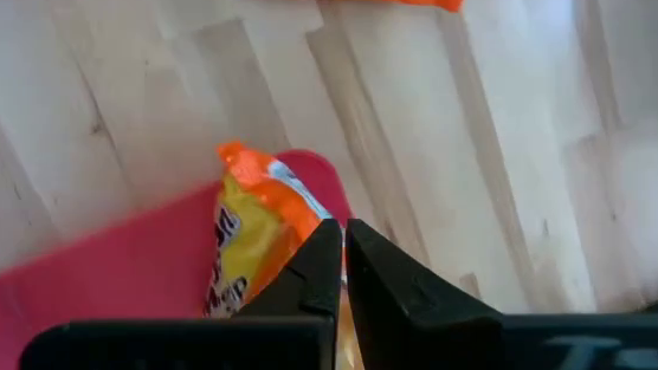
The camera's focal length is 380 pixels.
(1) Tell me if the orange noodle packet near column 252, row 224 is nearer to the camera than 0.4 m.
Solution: Yes
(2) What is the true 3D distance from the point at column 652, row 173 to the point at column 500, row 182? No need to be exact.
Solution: Approx. 0.13 m
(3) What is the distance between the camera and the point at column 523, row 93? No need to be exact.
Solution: Approx. 0.25 m
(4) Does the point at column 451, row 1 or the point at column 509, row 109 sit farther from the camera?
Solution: The point at column 509, row 109
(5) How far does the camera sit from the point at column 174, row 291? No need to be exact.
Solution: Approx. 0.22 m
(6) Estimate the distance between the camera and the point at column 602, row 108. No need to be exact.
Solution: Approx. 0.27 m
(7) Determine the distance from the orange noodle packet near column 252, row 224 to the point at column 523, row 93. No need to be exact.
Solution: Approx. 0.20 m
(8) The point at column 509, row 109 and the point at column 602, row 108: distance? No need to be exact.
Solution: Approx. 0.07 m
